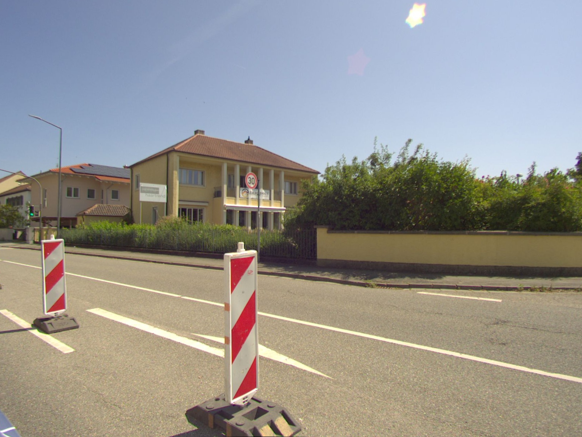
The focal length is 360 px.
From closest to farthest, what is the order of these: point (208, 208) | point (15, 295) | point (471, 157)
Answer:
point (15, 295), point (471, 157), point (208, 208)

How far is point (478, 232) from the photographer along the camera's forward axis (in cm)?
1018

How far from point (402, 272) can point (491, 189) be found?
3.50 m

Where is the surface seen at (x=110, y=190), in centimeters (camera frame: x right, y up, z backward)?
(-1963, 295, -3823)

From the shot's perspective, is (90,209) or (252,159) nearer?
(252,159)

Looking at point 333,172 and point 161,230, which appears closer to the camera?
point 333,172

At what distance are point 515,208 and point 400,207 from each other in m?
3.20

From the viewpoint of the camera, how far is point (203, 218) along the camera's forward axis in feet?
95.9

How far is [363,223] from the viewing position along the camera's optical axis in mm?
11686

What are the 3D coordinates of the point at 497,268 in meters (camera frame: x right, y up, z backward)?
(5.53, -1.30, -10.16)

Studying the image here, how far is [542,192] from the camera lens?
11.0 meters

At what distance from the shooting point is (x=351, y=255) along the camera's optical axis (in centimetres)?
1149

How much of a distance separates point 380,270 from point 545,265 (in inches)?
164

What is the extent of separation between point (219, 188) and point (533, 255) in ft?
78.6

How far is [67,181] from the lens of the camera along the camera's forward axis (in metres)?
35.8

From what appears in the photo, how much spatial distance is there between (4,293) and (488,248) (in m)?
12.0

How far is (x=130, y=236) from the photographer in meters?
20.5

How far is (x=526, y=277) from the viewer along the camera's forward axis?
9.57 meters

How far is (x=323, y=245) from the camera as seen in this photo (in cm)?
1200

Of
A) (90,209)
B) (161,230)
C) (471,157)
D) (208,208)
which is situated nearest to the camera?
(471,157)

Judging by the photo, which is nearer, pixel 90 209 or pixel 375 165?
pixel 375 165

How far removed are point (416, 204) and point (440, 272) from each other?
9.98 ft

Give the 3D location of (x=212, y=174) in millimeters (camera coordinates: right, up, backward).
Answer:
(-6514, 3542, -29845)
